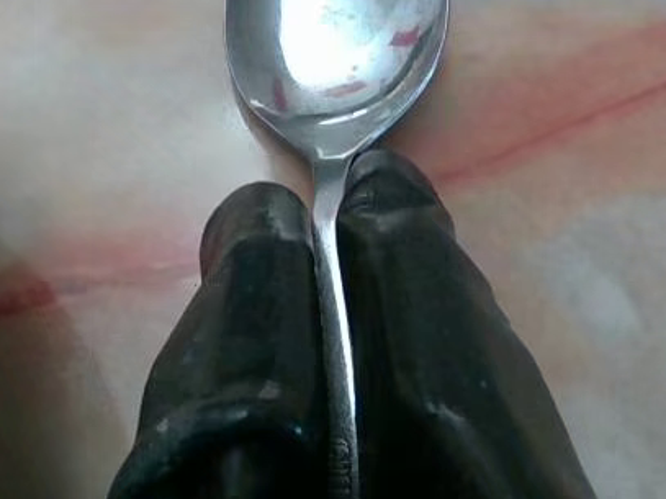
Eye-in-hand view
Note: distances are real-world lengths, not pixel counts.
* **measured distance pixel (110, 458) to pixel (642, 239):** 9 cm
* **distance camera to pixel (632, 182):** 11 cm
* **pixel (318, 115)–pixel (632, 182) distance:** 5 cm
* **pixel (527, 278) to pixel (532, 25) straight line:** 5 cm
* **pixel (642, 239) depth (from camera):** 10 cm
